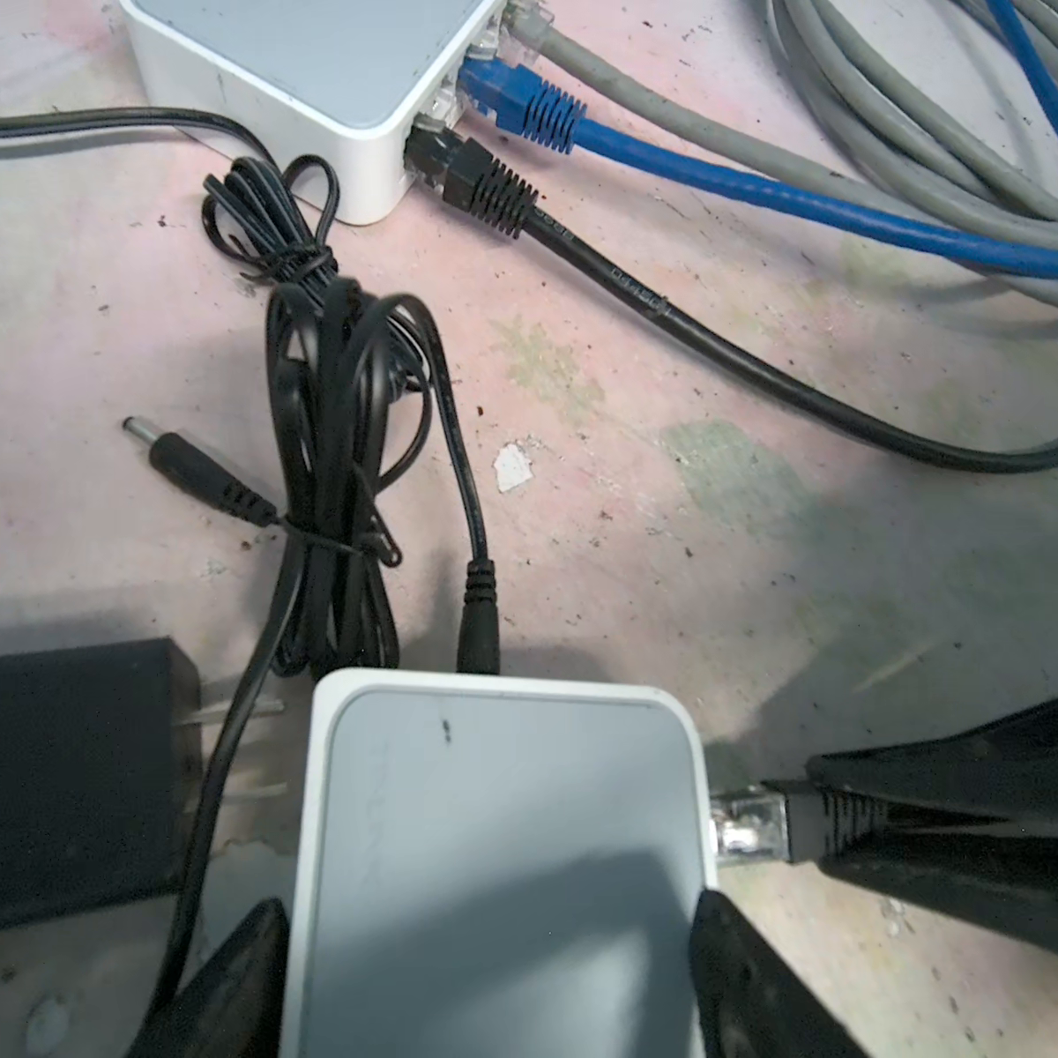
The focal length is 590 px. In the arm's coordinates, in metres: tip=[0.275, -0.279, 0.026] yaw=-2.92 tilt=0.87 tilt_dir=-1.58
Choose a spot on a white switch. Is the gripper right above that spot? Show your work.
White switch: at (505, 825)
Where the gripper would land: (480, 922)
Gap right in the picture ~ 0.003 m
Gap up in the picture ~ 0.013 m
Picture right, in the arm's axes = (cos(yaw), sin(yaw)) = (cos(-2.92), sin(-2.92)) = (-0.976, -0.220)
Picture up, in the arm's axes = (-sin(yaw), cos(yaw)) = (0.220, -0.976)
Move = gap right * picture right + gap up * picture up = 0.003 * (-0.976, -0.220) + 0.013 * (0.220, -0.976) = (0.000, -0.013) m
Target = tip + move = (0.275, -0.279) + (0.000, -0.013) = (0.275, -0.292) m
Distance to move = sqrt(0.000**2 + (-0.013)**2) = 0.013 m
Lined up (within 0.02 m)? 0.013 < 0.02, so yes
